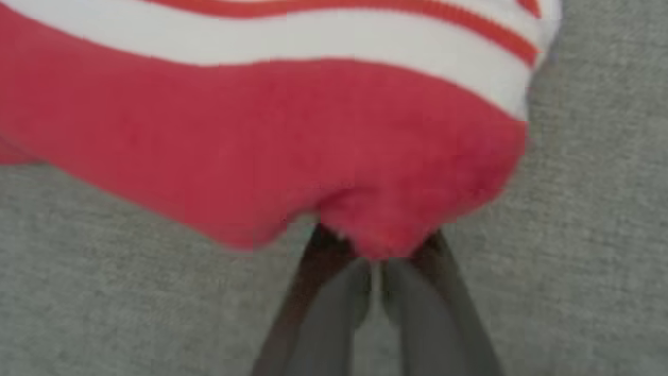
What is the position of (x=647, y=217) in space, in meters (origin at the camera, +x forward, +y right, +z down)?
(0.092, 0.056, 0.005)

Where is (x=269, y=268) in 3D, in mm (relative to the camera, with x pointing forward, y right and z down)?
(108, -13, 16)

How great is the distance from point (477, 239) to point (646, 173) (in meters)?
0.032

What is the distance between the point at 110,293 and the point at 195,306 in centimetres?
2.0

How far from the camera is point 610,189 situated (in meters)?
0.094

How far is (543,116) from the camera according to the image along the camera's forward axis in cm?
9.6

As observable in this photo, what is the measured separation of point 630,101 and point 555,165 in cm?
1.8

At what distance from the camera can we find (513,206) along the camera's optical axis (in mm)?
97

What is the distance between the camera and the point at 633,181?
93 mm

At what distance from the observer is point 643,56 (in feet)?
0.305

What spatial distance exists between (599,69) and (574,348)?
5.1 centimetres

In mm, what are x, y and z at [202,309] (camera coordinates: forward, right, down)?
(111, -27, 24)

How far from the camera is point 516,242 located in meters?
0.097

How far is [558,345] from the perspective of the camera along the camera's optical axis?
0.313 feet

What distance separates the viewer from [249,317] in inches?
4.28

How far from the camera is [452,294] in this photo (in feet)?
0.236
